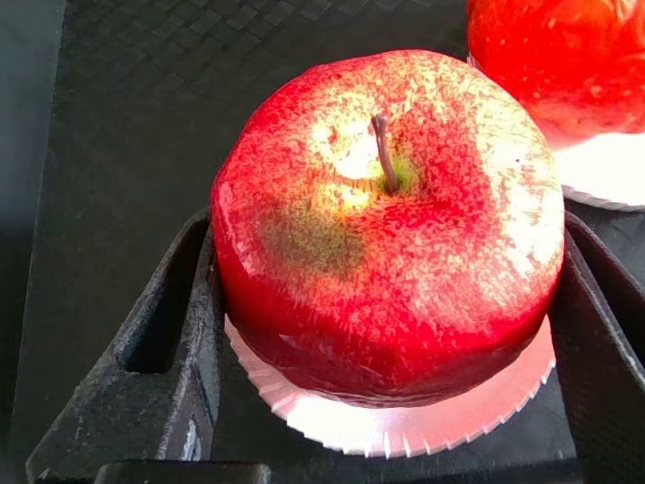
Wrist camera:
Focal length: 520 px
- Determine whether the surface at (290, 433) is positioned farther from the camera than the surface at (218, 154).
= No
- For this image, determine the depth of the surface at (420, 437). Answer in millimetres.
= 123
- Is the surface at (508, 410) at a shallower depth than the surface at (611, 229)?
= Yes
- Based on this photo, what's the distance between the surface at (518, 394) and the surface at (218, 154), in millimetres?
= 123
- How far off is the surface at (98, 342) from whoever took this picture, in millimetres?
= 166
- How far does the surface at (290, 433) sit from the surface at (98, 342), in millimetres?
= 68
